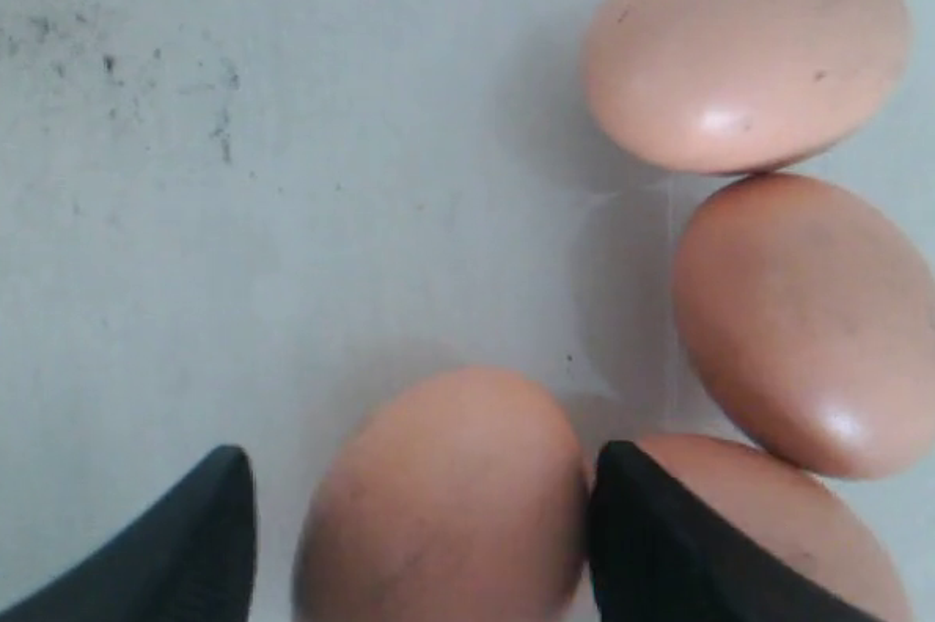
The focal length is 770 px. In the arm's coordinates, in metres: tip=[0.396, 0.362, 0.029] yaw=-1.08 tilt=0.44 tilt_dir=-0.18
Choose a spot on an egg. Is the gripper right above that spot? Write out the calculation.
Egg: pixel (734, 60)
Spot straight below the gripper: (426, 499)
Gap right in the image: about 0.045 m
Gap up in the image: about 0.069 m
Image right, in the arm's axes = (cos(yaw), sin(yaw)) = (cos(-1.08), sin(-1.08)) = (0.471, -0.882)
Image up, in the arm's axes = (-sin(yaw), cos(yaw)) = (0.882, 0.471)
Move = gap right * image right + gap up * image up = 0.045 * (0.471, -0.882) + 0.069 * (0.882, 0.471) = (0.082, -0.007) m
Target = tip + move = (0.396, 0.362) + (0.082, -0.007) = (0.478, 0.355) m
Distance to move = sqrt(0.082^2 + (-0.007)^2) = 0.082 m
Lined up (within 0.02 m)? 0.082 >= 0.02, so no
